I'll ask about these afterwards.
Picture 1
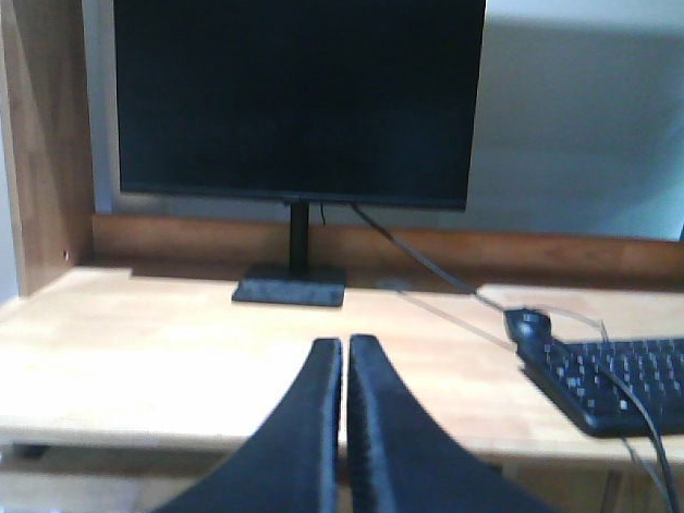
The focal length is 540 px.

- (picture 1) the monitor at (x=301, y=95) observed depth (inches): 31.2
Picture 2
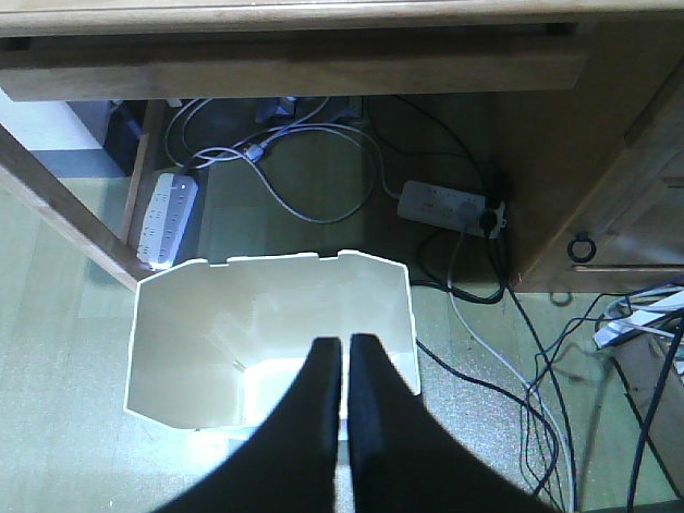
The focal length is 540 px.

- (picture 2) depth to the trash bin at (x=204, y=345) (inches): 31.0
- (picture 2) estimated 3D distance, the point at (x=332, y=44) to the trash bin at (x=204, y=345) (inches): 19.3
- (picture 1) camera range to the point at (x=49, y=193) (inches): 32.3
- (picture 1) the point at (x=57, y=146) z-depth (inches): 32.6
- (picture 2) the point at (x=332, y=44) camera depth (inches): 18.3
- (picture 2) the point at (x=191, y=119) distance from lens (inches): 49.9
